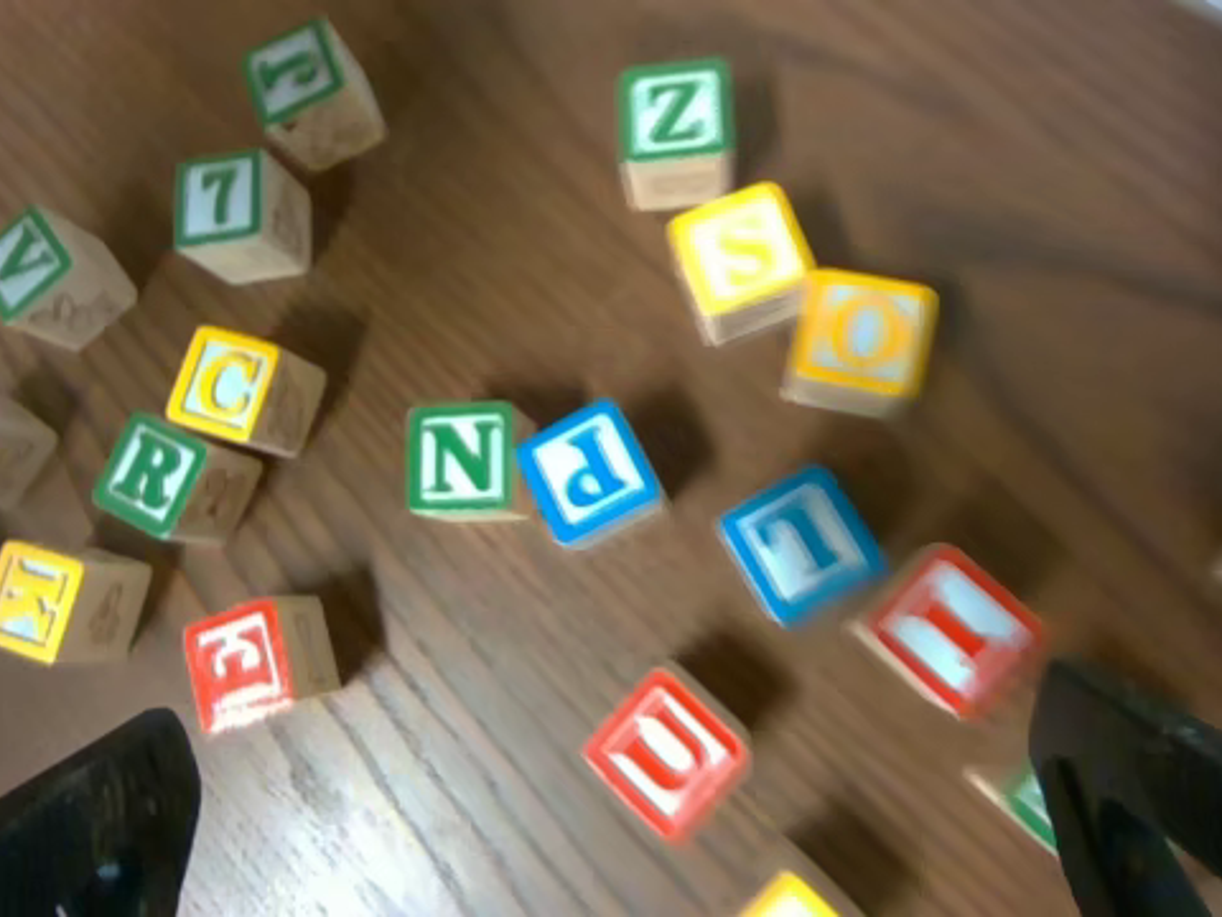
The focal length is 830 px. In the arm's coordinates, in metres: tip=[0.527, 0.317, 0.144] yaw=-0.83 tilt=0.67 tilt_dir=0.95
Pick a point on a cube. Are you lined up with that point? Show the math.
Cube: at (245, 398)
Where the gripper would land if it went straight down: (660, 699)
Error right in the image ≈ -0.119 m
Error up in the image ≈ 0.082 m
Image right, in the arm's axes = (cos(yaw), sin(yaw)) = (cos(-0.83), sin(-0.83)) = (0.675, -0.738)
Image up, in the arm's axes = (-sin(yaw), cos(yaw)) = (0.738, 0.675)
Move = error right * image right + error up * image up = -0.119 * (0.675, -0.738) + 0.082 * (0.738, 0.675) = (-0.020, 0.143) m
New position = tip + move = (0.527, 0.317) + (-0.020, 0.143) = (0.507, 0.460) m
Length of the move = sqrt((-0.020)^2 + 0.143^2) = 0.144 m
Lined up (within 0.02 m)? 0.144 >= 0.02, so no
